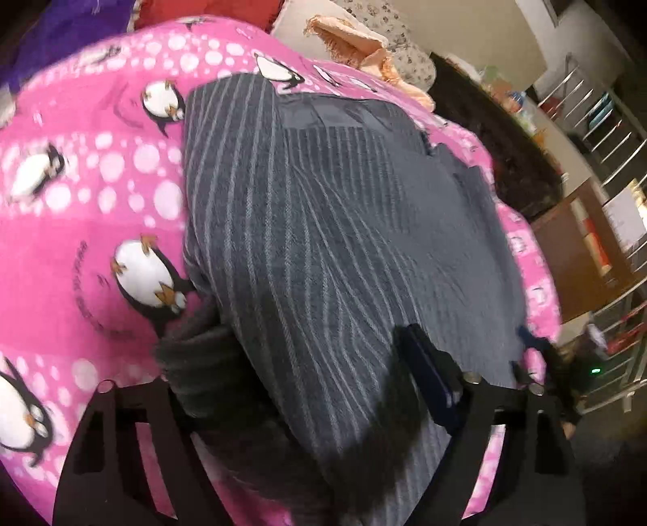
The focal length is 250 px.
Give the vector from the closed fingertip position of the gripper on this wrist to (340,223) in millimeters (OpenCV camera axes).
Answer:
(12, -58, 9)

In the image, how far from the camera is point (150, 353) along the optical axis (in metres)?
0.09

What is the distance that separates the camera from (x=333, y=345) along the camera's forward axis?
9.9 cm

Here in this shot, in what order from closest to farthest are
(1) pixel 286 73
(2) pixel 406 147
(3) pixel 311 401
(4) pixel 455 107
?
(3) pixel 311 401, (1) pixel 286 73, (2) pixel 406 147, (4) pixel 455 107

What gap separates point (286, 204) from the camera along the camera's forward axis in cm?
11.8

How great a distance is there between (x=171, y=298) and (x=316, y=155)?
136 mm

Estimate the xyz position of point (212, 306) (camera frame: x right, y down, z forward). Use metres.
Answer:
(-0.049, 0.019, 0.106)

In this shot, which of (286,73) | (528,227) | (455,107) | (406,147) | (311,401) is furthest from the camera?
(455,107)

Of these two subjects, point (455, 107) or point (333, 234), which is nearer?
point (333, 234)

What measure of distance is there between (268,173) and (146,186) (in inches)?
3.00

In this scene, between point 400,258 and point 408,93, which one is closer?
point 400,258

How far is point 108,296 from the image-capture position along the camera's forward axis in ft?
0.29

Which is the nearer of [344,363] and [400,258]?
[344,363]

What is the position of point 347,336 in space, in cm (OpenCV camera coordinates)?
(1.2, 3.1, 10.5)

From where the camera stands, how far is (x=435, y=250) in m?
0.19

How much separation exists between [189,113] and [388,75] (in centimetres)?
70.9

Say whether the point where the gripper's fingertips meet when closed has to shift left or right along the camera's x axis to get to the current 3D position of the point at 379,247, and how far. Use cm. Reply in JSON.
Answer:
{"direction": "right", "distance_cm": 3.4}

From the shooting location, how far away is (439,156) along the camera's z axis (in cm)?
30.0

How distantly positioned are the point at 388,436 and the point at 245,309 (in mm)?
84

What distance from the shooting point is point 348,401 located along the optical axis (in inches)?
3.52

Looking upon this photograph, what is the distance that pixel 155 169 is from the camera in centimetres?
12.2

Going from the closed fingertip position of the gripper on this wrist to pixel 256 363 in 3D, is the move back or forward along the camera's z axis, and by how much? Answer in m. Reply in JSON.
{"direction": "back", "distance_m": 0.041}

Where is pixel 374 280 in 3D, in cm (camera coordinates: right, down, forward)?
(2.8, 0.8, 12.7)

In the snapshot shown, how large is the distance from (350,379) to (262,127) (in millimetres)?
139

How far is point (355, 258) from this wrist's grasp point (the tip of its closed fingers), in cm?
4.2

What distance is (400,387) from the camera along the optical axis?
0.331ft

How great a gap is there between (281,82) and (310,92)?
30mm
